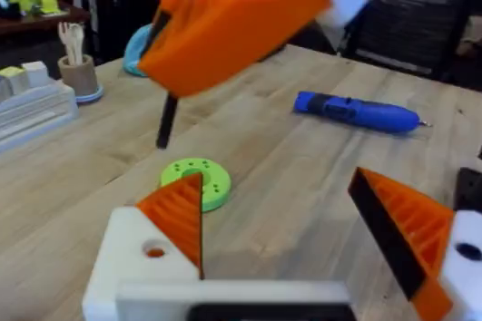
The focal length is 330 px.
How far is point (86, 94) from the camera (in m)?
0.587
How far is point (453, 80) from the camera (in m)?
1.504
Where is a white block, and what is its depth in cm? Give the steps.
Location: (36, 69)
Edge pixels: (33, 62), (39, 85)
Span in pixels = √((39 − 33)² + (85 − 62)²) = 24 px
Actual span ≈ 3.6 cm
Depth = focal length × actual span / span in pixels = 330 × 3.6 / 24 = 49.5 cm
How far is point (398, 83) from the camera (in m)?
0.759
